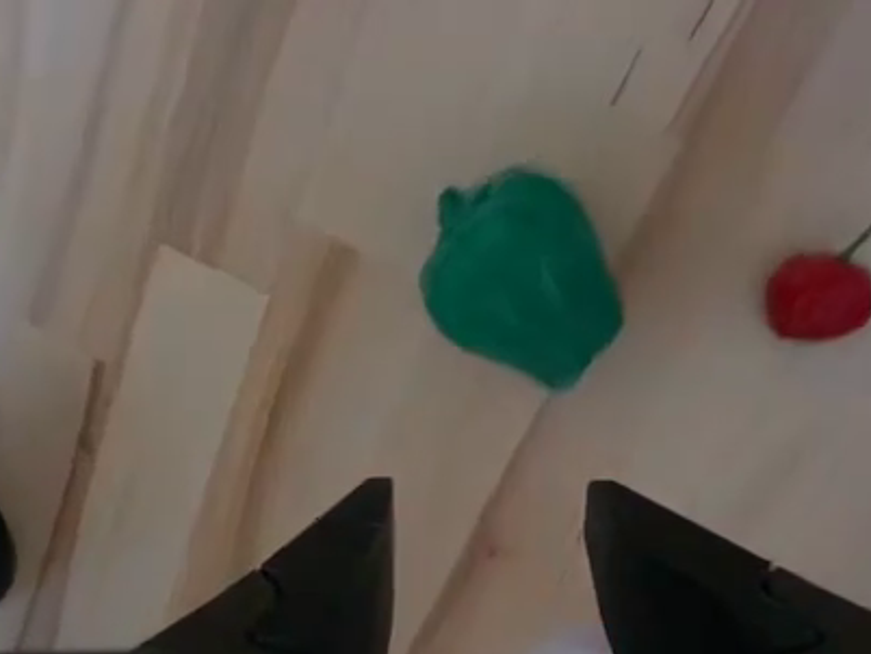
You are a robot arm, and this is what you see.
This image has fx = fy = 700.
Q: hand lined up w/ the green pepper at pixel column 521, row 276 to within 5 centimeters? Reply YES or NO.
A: YES
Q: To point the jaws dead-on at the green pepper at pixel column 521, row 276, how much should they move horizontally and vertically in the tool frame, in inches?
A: Right by 0.5 inches / up by 1.0 inches
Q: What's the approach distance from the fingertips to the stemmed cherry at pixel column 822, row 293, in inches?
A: About 3.2 inches
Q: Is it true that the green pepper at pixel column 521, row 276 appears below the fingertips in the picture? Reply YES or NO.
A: NO
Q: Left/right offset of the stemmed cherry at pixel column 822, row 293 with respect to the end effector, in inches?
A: Right by 3.6 inches
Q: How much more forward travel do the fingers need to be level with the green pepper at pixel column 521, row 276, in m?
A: About 0.070 meters
